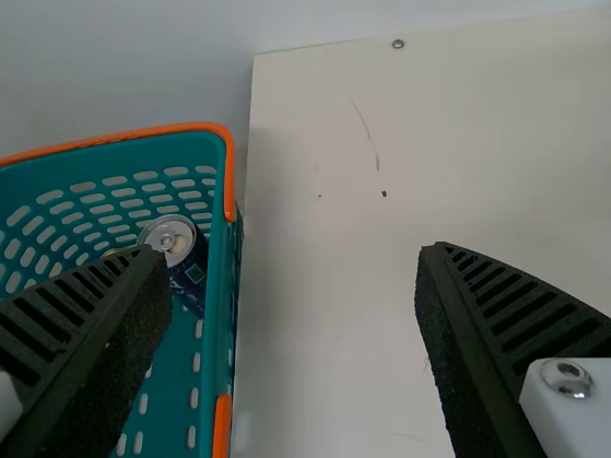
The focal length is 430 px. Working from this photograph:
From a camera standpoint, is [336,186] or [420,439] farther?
[336,186]

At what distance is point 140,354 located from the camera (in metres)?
0.101

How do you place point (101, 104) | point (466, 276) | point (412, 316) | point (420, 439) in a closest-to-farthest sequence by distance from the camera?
point (466, 276) < point (420, 439) < point (412, 316) < point (101, 104)

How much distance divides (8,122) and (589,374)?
2.191 feet

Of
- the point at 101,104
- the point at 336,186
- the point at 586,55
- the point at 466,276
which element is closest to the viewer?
the point at 466,276

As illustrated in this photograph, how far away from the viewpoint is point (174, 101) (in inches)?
22.43

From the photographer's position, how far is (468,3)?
1.500ft

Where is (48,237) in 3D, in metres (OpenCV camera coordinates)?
(-0.282, 0.009, 0.477)

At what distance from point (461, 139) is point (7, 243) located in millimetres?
458

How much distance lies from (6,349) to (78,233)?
18.59 inches

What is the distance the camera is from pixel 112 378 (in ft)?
0.282

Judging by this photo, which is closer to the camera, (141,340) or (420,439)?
(141,340)

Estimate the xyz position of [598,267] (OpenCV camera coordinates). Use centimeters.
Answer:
(22.4, 2.9, 31.6)

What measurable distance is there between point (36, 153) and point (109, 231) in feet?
0.401

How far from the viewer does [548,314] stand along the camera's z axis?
0.082 metres

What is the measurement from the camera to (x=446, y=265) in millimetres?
107

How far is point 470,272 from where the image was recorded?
102 mm

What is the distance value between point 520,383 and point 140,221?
495 mm

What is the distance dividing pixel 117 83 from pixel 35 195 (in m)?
0.183

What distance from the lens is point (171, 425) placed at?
452 mm

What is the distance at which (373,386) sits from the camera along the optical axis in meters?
0.301

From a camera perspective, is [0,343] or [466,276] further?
[466,276]

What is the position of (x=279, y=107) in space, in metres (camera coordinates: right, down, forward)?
(-0.028, -0.131, 0.457)
